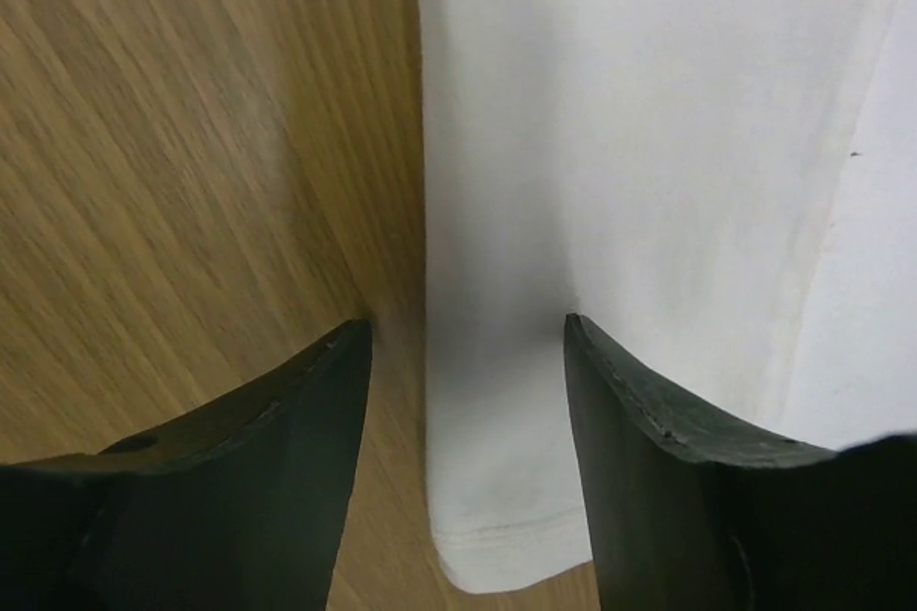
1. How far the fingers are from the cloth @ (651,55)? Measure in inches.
3.0 inches away.
